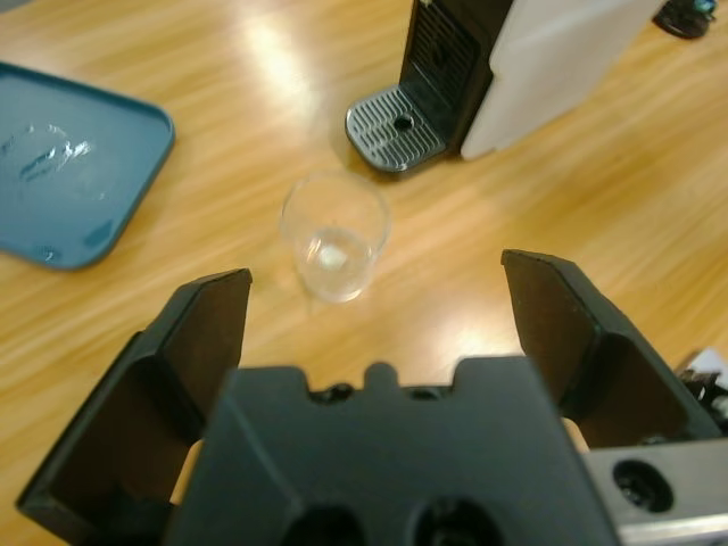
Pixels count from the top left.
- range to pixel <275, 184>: 31.6 centimetres.
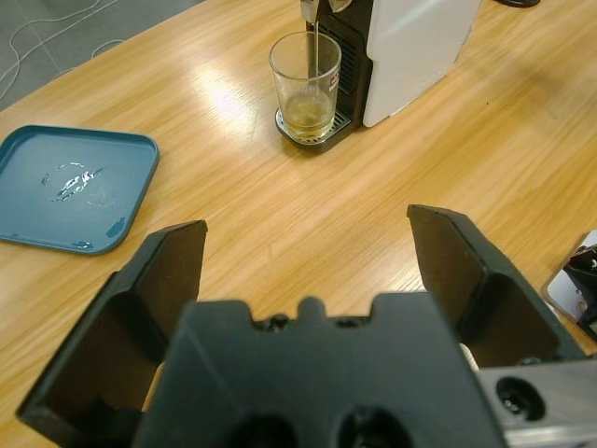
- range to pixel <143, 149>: 37.1 centimetres.
